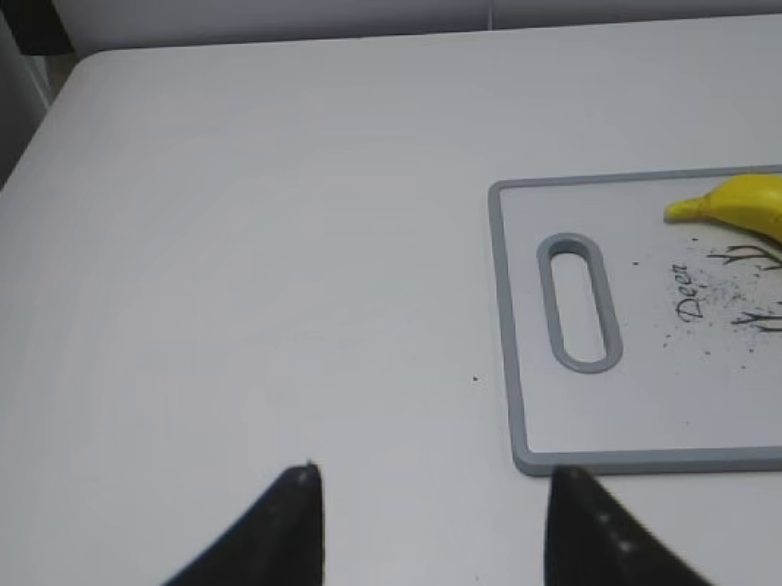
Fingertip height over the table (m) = 0.223
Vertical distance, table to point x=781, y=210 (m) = 0.031
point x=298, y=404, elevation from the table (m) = 0.000
